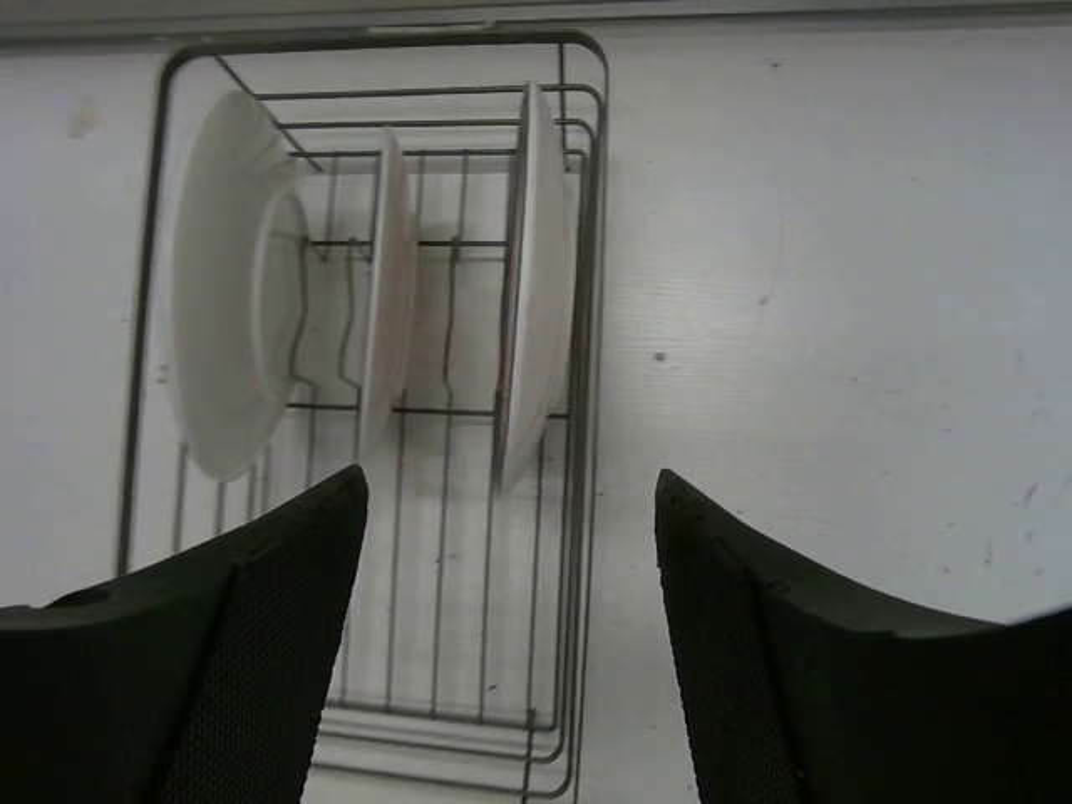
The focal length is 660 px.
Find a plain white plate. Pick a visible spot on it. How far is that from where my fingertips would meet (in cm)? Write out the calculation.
Where the fingertips would meet: pixel (508, 485), depth ≈ 14.9 cm
Plain white plate: pixel (240, 218), depth ≈ 30.5 cm
Ahead = object depth − fingertip depth = 30.5 − 14.9 = 15.6 cm
Right of the fingertips ≈ -13.2 cm
Down from the fingertips ≈ -10.7 cm
Straight-line distance = √(ahead² + right² + down²) = √(15.6² + (-13.2)² + (-10.7)²) = 23.1 cm
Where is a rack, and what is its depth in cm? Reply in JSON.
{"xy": [463, 657], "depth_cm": 43.2}
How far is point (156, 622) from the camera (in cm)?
6.8
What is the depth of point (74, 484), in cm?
48.0
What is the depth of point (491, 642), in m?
0.43
